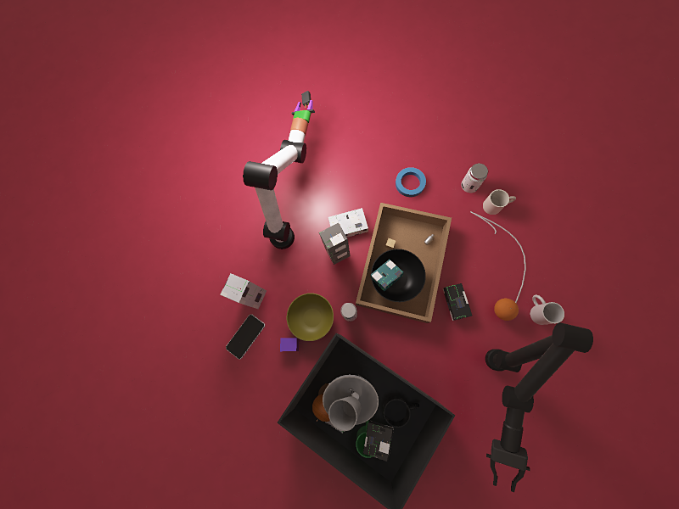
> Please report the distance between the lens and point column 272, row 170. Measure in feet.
Maybe 3.3 feet.
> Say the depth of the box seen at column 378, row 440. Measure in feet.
Around 3.5 feet.
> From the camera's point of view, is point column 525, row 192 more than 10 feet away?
Nope
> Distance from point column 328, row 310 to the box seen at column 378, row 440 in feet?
Roughly 1.4 feet in a straight line.
